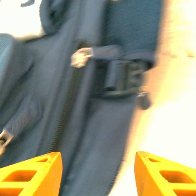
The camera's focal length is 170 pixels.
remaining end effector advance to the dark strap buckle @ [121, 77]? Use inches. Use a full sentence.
Projected onto the approach axis, the distance from the fingertips to the dark strap buckle @ [121, 77] comes to 2.7 in.
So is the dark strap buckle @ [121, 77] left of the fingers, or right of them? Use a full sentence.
To center on the dark strap buckle @ [121, 77], the arm must translate right.
